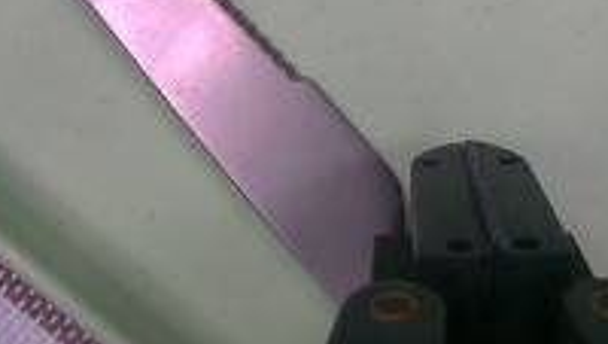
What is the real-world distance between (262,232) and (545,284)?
0.172 ft

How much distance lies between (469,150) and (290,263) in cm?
3.5

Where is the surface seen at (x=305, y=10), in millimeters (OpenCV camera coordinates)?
(1, -29, 119)

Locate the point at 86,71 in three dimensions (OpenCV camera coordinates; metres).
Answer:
(-0.037, -0.018, 0.121)

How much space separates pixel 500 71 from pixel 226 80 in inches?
1.91

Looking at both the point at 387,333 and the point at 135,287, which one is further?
the point at 135,287

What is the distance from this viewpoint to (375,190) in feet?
0.321

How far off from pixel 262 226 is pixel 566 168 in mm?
55

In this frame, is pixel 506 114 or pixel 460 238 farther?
pixel 506 114

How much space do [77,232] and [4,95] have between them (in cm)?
2.7

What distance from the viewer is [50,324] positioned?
0.121 meters

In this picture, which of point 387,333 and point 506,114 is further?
point 506,114

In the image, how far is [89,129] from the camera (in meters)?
0.121

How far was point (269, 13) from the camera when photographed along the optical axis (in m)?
0.120

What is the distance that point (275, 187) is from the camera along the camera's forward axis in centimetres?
10.2

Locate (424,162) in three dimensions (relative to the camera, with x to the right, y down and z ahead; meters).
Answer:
(0.018, -0.001, 0.095)

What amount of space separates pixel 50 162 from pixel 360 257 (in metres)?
0.058

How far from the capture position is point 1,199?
117mm

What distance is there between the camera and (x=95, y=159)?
0.121 m

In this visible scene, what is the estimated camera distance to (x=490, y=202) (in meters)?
0.083

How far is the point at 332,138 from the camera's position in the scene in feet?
0.343
